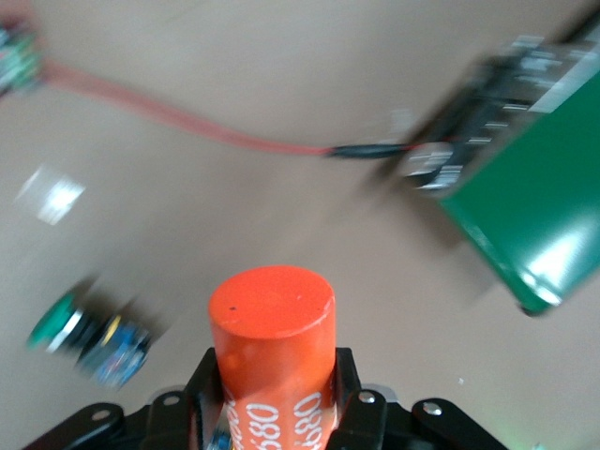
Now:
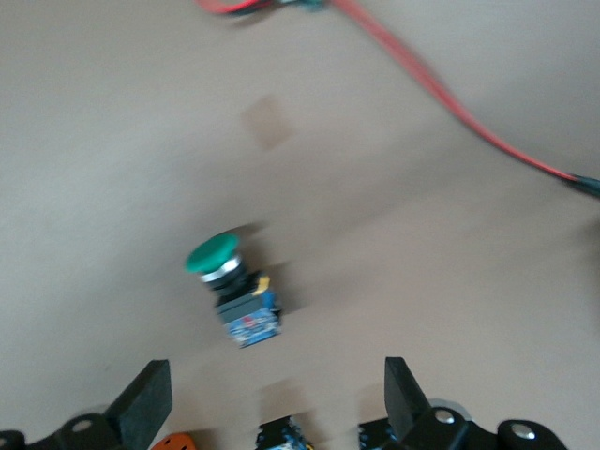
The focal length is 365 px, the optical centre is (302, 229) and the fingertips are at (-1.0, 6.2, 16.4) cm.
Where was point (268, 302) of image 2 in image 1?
[129, 339]
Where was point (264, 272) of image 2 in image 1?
[116, 314]
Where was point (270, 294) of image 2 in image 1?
[131, 330]
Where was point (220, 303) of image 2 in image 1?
[80, 359]
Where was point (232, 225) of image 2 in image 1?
[66, 287]
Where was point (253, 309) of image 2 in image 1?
[108, 355]
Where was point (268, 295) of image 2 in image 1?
[129, 332]
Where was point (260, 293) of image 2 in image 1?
[109, 338]
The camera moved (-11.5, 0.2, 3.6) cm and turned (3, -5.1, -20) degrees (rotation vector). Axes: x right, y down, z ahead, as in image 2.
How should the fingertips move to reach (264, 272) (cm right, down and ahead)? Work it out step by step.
In image 1: (116, 314)
Lens distortion: small
With the camera's turn undone = (116, 314) rotated by (-3, 5.1, 20) degrees = (133, 269)
Parallax in x = 133 − 264 = -131 px
Pixels from centre = 133 − 302 = -169 px
Depth = (focal length × move right − pixels from centre × move ahead) ÷ parallax = (365 × (-11.5) − (-169) × 3.6) ÷ (-131) = (-4197.5 − (-608.4)) ÷ (-131) = -3589.1 ÷ (-131) = 27.4 cm
Right of the camera = (x − centre x) × depth ÷ focal length = (264 − 302) × 27.4 ÷ 365 = -2.9 cm
Down from the camera = (y − centre y) × depth ÷ focal length = (272 − 229) × 27.4 ÷ 365 = 3.2 cm
From the fingertips = (right, down, depth) − fingertips = (-2.9, 3.2, 27.4) − (-1.0, 6.2, 16.4) = (-1.9, -3.0, 11.0) cm
Would closing now pinch that exact spot? no
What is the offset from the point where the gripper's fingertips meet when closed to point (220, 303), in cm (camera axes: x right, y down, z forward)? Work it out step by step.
In image 1: (80, 359)
Lens distortion: small
With the camera's turn undone = (80, 359) rotated by (-3, 5.1, 20) degrees = (87, 297)
Parallax in x = 87 − 220 = -133 px
Pixels from centre = 87 − 302 = -215 px
Depth = (focal length × move right − pixels from centre × move ahead) ÷ parallax = (365 × (-11.5) − (-215) × 3.6) ÷ (-133) = (-4197.5 − (-774)) ÷ (-133) = -3423.5 ÷ (-133) = 25.7 cm
Right of the camera = (x − centre x) × depth ÷ focal length = (220 − 302) × 25.7 ÷ 365 = -5.8 cm
Down from the camera = (y − centre y) × depth ÷ focal length = (303 − 229) × 25.7 ÷ 365 = 5.2 cm
From the fingertips = (right, down, depth) − fingertips = (-5.8, 5.2, 25.7) − (-1.0, 6.2, 16.4) = (-4.8, -1.0, 9.3) cm
Would closing now pinch that exact spot? no
